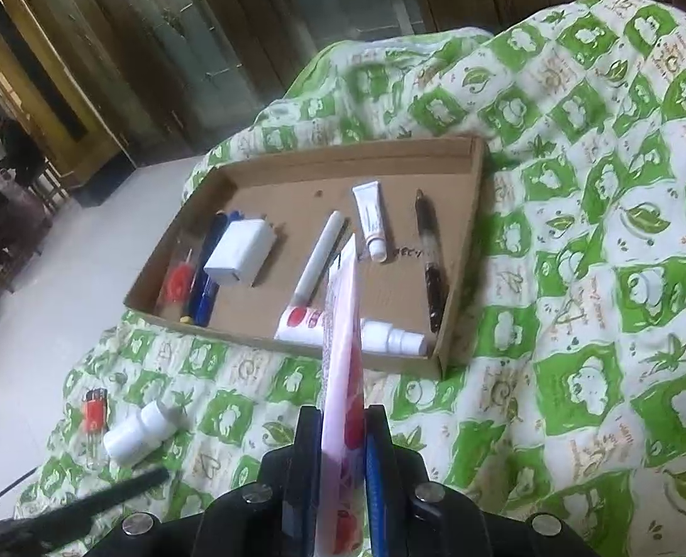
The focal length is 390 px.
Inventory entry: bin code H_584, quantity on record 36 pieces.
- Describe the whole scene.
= A black gripper holds a pink-and-white tube upright in front of a shallow cardboard tray containing pens, tubes and a small white box. The tray rests on a green-and-white patterned cloth, with a white bottle and a lighter lying outside it. A pale floor and dark wooden furniture are visible in the background.
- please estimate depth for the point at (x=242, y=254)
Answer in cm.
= 31.8
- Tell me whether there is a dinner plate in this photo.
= No, there is no dinner plate in view.
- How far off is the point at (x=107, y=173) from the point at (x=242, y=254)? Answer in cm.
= 259.4
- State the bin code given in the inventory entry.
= The bin code in the entry is H_584.
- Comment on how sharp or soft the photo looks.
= The photo is somewhat soft and grainy, though the main objects can still be made out.
